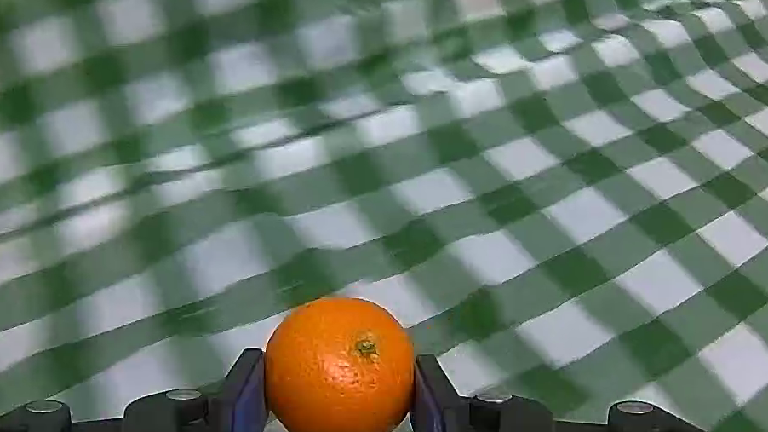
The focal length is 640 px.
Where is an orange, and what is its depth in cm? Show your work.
Location: (338, 360)
Edge pixels: (265, 373), (412, 373)
Size in pixels = 412 - 265 = 147 px
True size ≈ 3.0 cm
Depth = focal length · true size / size in pixels = 640 · 3.0 / 147 = 13.1 cm
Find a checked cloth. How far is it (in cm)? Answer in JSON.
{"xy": [111, 7], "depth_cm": 36.8}
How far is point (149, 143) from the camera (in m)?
0.405
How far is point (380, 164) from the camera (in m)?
0.358
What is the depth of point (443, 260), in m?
0.300
